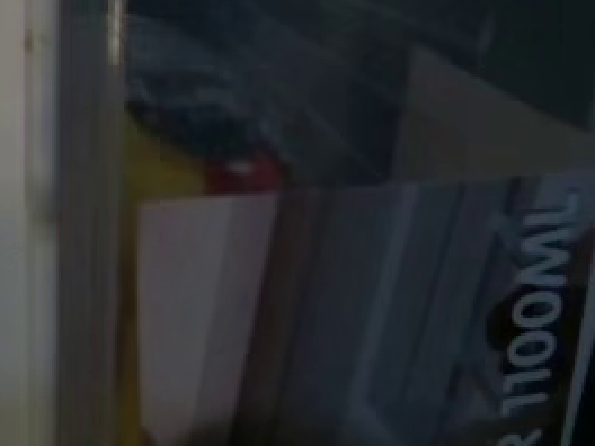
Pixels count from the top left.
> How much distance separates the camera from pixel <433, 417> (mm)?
I'd say 69 millimeters.
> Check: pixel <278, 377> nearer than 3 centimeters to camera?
No.
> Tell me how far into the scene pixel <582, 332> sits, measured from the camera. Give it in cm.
Roughly 6.9 centimeters from the viewpoint.
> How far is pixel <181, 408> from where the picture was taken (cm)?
Somewhere near 6.9 centimeters.
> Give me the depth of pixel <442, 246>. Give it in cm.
Pixel <442, 246> sits about 6.6 centimeters away.
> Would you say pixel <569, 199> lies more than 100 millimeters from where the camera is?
No.
